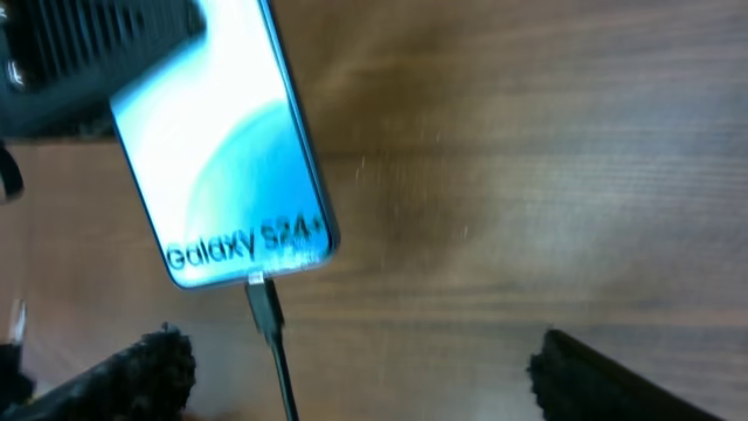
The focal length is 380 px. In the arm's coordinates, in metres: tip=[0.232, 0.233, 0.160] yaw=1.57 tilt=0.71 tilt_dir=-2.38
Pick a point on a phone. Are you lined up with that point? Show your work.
Phone: at (214, 133)
Where the gripper would land if lowered vertically: (507, 278)
Error right in the image ≈ -0.066 m
Error up in the image ≈ 0.063 m
Image right, in the arm's axes = (cos(yaw), sin(yaw)) = (cos(1.57), sin(1.57)) = (0.001, 1.000)
Image up, in the arm's axes = (-sin(yaw), cos(yaw)) = (-1.000, 0.001)
Move = error right * image right + error up * image up = -0.066 * (0.001, 1.000) + 0.063 * (-1.000, 0.001) = (-0.063, -0.066) m
Target = tip + move = (0.232, 0.233) + (-0.063, -0.066) = (0.169, 0.167) m
Length of the move = sqrt((-0.063)^2 + (-0.066)^2) = 0.091 m
Lined up (within 0.02 m)? 0.091 >= 0.02, so no
